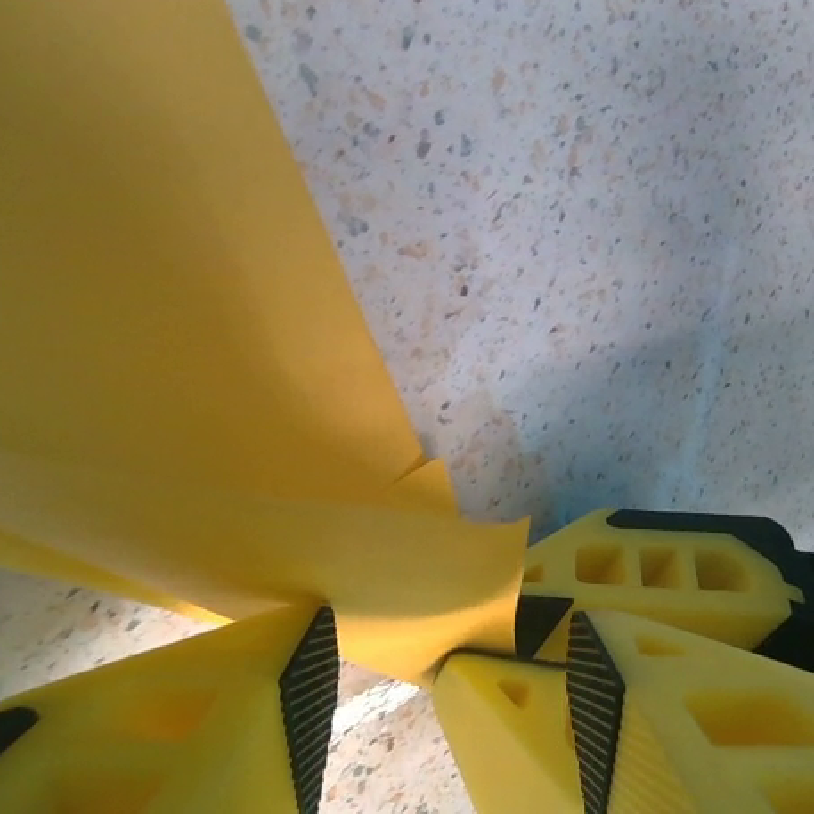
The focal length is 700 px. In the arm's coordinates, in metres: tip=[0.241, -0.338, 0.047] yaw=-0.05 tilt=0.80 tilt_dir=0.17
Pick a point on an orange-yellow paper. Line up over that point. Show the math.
Orange-yellow paper: pixel (113, 296)
Spot straight below the gripper: (359, 578)
Gap right in the picture ≈ -0.024 m
Gap up in the picture ≈ 0.046 m
Picture right, in the arm's axes = (cos(yaw), sin(yaw)) = (cos(-0.05), sin(-0.05)) = (0.999, -0.050)
Picture up, in the arm's axes = (-sin(yaw), cos(yaw)) = (0.050, 0.999)
Move = gap right × picture right + gap up × picture up = -0.024 × (0.999, -0.050) + 0.046 × (0.050, 0.999) = (-0.022, 0.047) m
Target = tip + move = (0.241, -0.338) + (-0.022, 0.047) = (0.219, -0.291) m
Distance to move = √((-0.022)² + 0.047²) = 0.052 m
Lined up before the move (within 0.02 m)? 0.052 ≥ 0.02, so no
